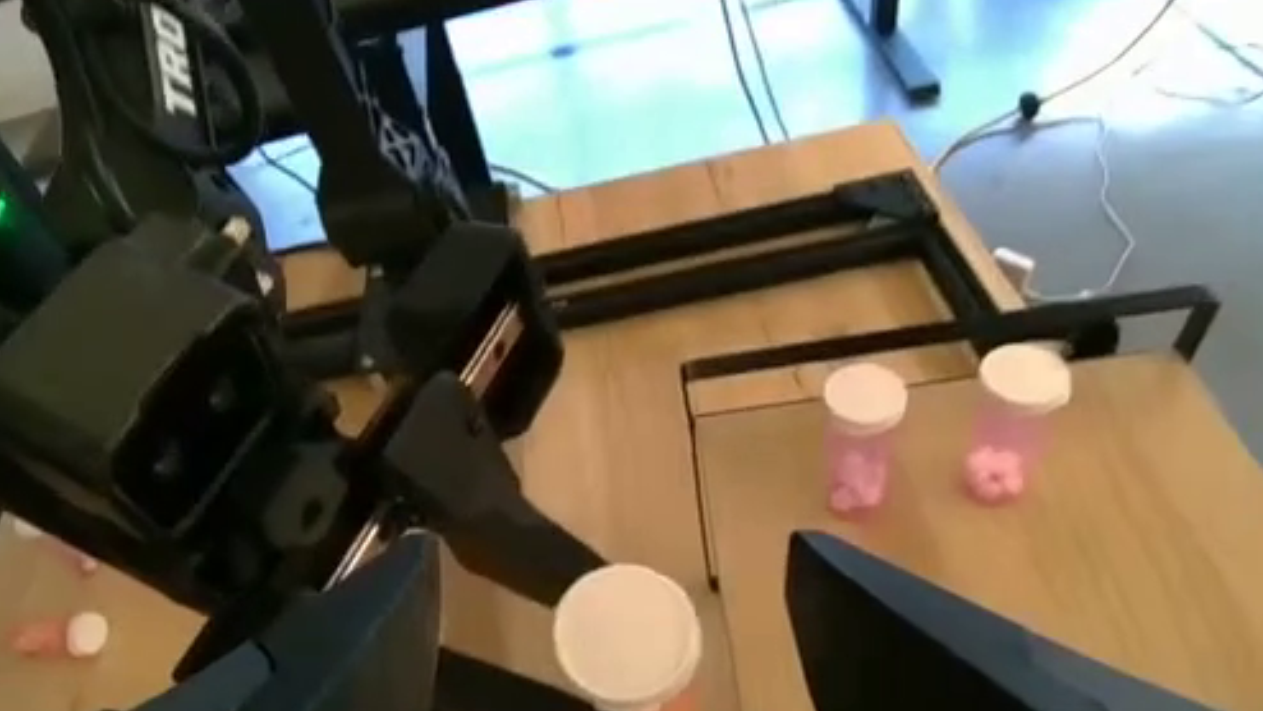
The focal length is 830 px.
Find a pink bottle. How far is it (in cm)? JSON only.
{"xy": [865, 392], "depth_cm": 27.7}
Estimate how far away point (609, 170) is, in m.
2.263
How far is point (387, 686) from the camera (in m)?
0.079
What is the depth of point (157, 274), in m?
0.172
